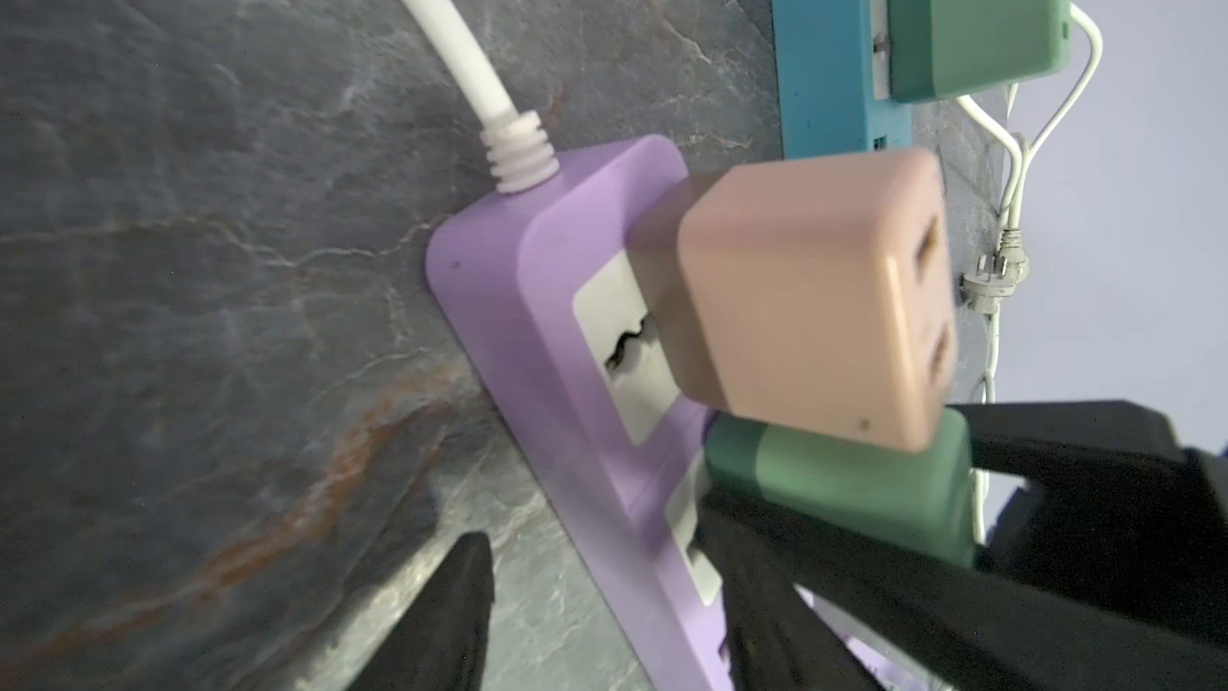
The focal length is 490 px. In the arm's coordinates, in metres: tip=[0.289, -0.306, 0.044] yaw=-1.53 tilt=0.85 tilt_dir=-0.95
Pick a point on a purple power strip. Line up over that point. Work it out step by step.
Purple power strip: at (524, 247)
Going straight down, the gripper lands at: (508, 509)
Offset right in the image: about -0.017 m (as if seen from straight overhead; perspective puts the point's pixel right of the landing spot)
Offset up in the image: about 0.057 m
Image right, in the arm's axes = (cos(yaw), sin(yaw)) = (cos(-1.53), sin(-1.53)) = (0.041, -0.999)
Image up, in the arm's axes = (-sin(yaw), cos(yaw)) = (0.999, 0.041)
Move = offset right * image right + offset up * image up = -0.017 * (0.041, -0.999) + 0.057 * (0.999, 0.041) = (0.056, 0.019) m
Target = tip + move = (0.289, -0.306) + (0.056, 0.019) = (0.345, -0.287) m
Length of the move = sqrt(0.056^2 + 0.019^2) = 0.059 m
Lined up before the move (within 0.02 m)? 0.059 >= 0.02, so no
